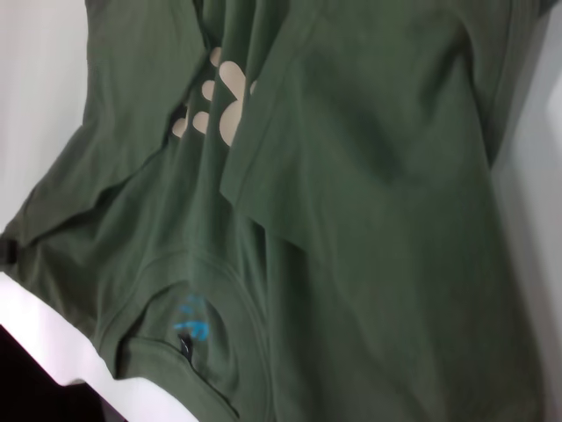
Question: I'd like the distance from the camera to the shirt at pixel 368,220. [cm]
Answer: 22.2cm.

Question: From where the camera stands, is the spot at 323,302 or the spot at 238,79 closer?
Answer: The spot at 323,302.

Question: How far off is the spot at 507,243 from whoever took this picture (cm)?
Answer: 20.1cm.

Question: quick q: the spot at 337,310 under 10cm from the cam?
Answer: No.

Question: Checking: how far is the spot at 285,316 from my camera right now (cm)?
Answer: 25.1cm.

